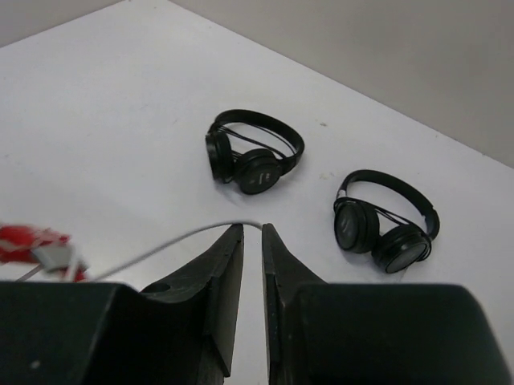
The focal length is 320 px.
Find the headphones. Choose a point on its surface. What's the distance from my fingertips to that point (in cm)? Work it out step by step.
Where the fingertips would meet: pixel (251, 230), depth ≈ 14.9 cm
Headphones: pixel (405, 245), depth ≈ 38.3 cm
Ahead = object depth - fingertip depth = 38.3 - 14.9 = 23.4 cm
Right of the fingertips ≈ 17.9 cm
Down from the fingertips ≈ 4.8 cm
Distance = √(ahead² + right² + down²) = √(23.4² + 17.9² + 4.8²) = 29.8 cm
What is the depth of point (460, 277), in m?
0.438
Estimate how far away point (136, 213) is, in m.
0.422
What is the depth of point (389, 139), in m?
0.586
